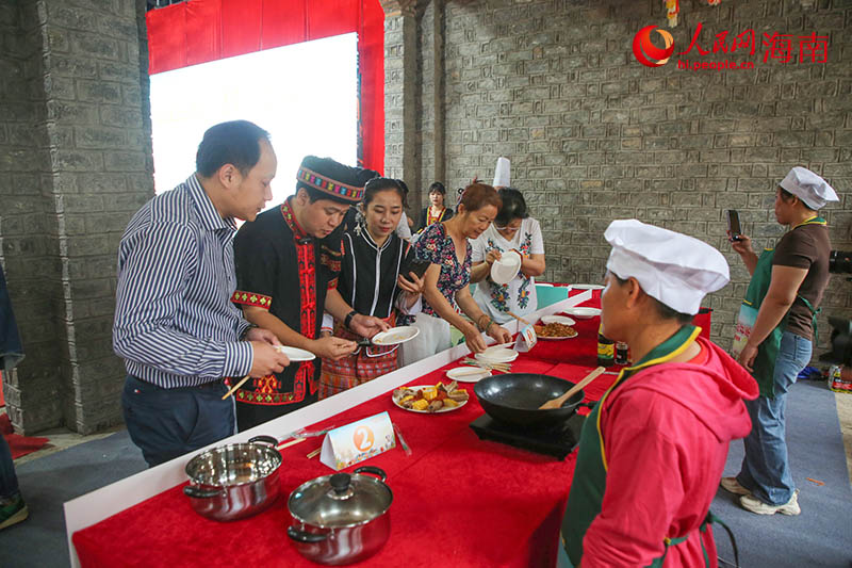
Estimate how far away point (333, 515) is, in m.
1.062
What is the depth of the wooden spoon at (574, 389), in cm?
152.9
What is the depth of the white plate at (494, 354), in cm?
230.3
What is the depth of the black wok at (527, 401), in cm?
170.6
